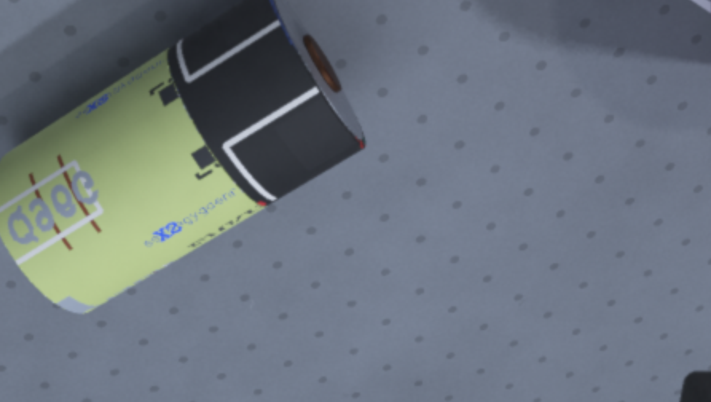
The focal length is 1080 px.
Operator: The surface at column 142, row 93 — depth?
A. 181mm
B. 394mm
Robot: A
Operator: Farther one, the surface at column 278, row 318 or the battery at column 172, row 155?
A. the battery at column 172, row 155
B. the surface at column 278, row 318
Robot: B
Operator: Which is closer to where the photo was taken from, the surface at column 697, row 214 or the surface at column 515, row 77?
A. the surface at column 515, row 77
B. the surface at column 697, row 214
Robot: A
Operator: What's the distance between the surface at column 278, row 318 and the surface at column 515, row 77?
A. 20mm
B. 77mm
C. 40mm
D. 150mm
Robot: B
